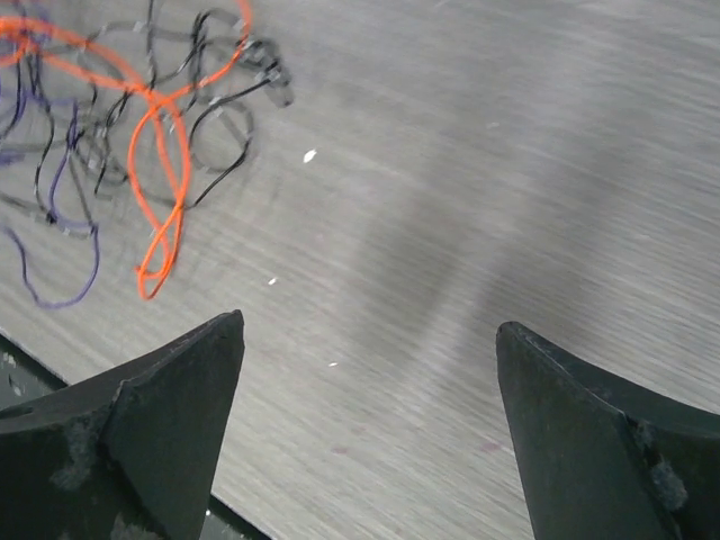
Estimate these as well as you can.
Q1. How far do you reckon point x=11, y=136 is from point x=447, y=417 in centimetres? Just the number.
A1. 29.9

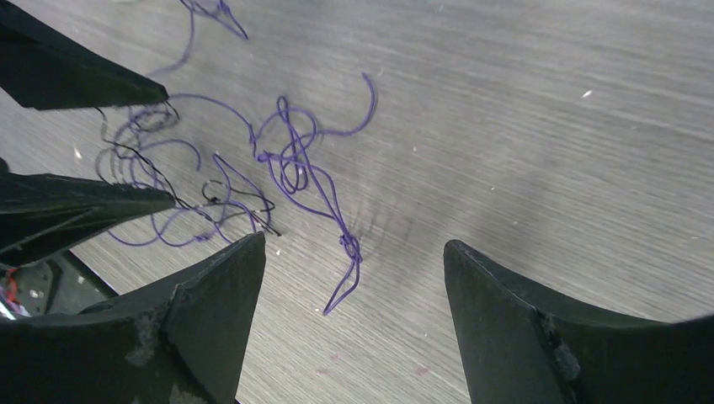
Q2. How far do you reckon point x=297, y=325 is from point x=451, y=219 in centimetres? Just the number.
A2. 13.3

